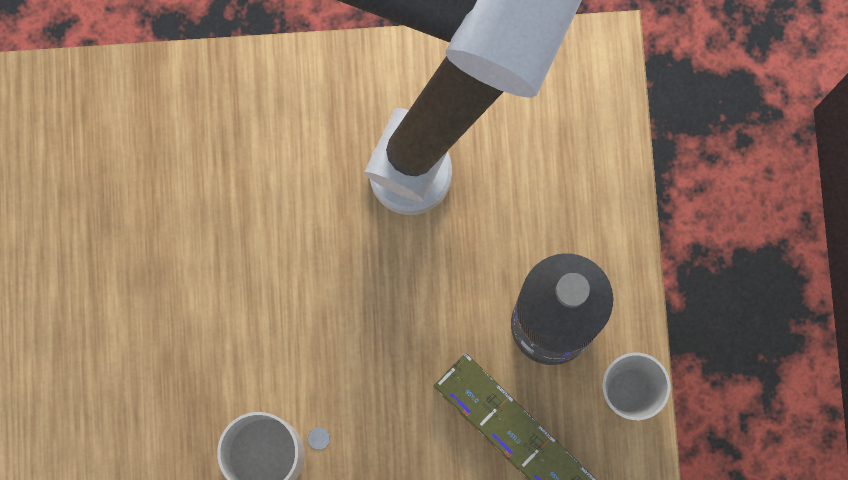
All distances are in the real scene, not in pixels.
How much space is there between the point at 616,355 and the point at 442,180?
0.868 ft

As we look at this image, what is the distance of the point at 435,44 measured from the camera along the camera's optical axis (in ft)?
6.56

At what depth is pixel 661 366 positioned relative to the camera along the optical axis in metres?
1.85

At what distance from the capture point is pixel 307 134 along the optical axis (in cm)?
198.5

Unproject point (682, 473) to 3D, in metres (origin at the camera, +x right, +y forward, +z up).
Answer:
(0.366, 2.567, -0.330)

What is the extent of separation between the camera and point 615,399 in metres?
1.94

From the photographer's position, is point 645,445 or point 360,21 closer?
point 645,445

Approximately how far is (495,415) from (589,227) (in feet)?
0.77

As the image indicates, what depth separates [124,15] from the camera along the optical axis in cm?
267.2

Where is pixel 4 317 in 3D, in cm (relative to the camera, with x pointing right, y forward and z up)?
(-45.2, 195.7, -8.4)

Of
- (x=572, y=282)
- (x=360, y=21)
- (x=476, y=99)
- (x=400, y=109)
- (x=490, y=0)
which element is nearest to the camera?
(x=490, y=0)

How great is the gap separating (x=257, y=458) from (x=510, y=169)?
0.41m

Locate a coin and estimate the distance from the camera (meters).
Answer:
[318,438], 1.933 meters

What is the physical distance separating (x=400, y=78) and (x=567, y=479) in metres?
0.47

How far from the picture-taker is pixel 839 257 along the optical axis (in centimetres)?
254.1

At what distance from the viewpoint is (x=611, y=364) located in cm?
185.5

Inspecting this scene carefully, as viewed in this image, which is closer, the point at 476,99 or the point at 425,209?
the point at 476,99

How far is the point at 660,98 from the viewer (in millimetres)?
2648

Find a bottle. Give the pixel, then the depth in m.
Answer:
(561,308), 1.670 m
